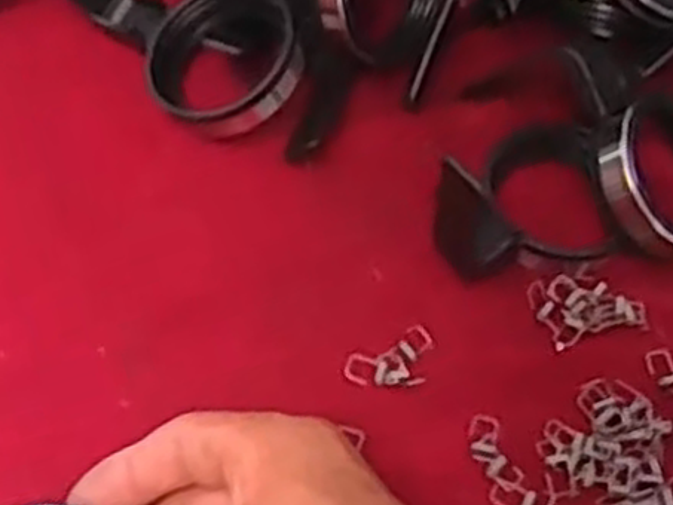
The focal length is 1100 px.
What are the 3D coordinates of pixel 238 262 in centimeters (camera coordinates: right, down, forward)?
(-4.2, 0.4, 47.3)

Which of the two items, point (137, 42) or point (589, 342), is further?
point (137, 42)

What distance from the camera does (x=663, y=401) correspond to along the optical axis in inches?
17.57

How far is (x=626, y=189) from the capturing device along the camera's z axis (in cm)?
45.6

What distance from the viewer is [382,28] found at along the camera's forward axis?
540 millimetres

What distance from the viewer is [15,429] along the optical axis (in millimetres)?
422

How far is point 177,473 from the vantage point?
35.5 cm

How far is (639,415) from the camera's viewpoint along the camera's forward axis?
439 millimetres

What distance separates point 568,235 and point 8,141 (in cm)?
25.3

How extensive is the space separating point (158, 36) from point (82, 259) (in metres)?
0.118

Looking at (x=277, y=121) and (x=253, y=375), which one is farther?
(x=277, y=121)

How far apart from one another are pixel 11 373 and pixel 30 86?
14.6 centimetres

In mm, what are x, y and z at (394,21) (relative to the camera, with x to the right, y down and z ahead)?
(28, -110, 538)

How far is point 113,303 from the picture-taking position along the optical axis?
0.457m

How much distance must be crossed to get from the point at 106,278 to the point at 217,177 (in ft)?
0.227

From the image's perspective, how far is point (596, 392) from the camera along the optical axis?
1.463 ft

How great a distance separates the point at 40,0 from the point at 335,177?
0.547ft

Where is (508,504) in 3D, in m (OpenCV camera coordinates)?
(0.066, 0.097, 0.418)

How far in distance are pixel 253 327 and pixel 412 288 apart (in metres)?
0.069

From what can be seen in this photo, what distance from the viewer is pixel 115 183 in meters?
0.486
